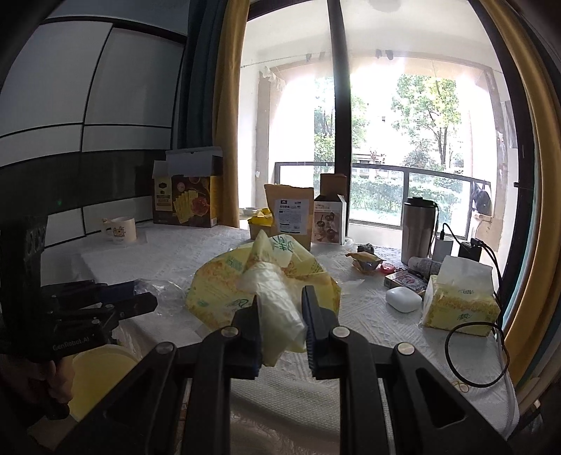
the white case at (403, 299) distance from lens ... 0.30 m
the full tissue pack at (459, 301) depth from viewpoint ... 0.21 m
farther target (the empty yellow tissue wrapper at (224, 284), point (201, 119)) ... Point (201, 119)
